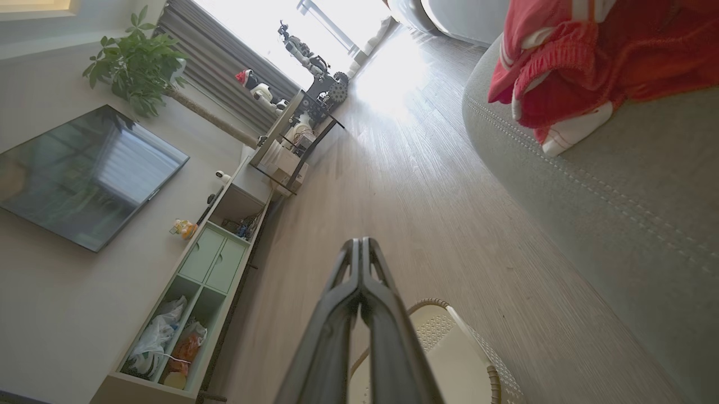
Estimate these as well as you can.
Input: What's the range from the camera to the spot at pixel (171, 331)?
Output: approx. 1.38 m
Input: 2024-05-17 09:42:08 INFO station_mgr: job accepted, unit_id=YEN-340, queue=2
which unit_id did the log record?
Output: The log recorded unit_id YEN-340.
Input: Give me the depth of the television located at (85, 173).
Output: approx. 1.83 m
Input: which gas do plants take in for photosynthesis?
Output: carbon dioxide
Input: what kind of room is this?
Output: a living room
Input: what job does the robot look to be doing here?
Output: probably putting laundry in a basket
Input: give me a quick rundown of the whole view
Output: A tilted view of a bright living room with a wood-look floor, a wall-mounted TV over a low cabinet, and a leafy plant near the curtains. Red and white fabric lies on a grey sofa to the right. A dark gripper points into the frame from the bottom, over a pale basket.
